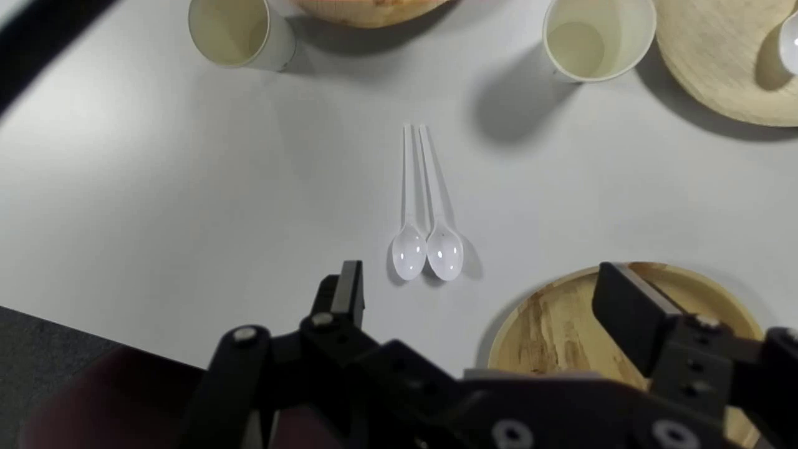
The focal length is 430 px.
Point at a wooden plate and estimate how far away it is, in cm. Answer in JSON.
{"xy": [716, 33], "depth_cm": 37.4}
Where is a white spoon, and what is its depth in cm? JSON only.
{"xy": [788, 35], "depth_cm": 35.8}
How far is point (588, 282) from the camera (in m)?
0.42
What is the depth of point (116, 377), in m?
0.70
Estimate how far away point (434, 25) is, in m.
0.42
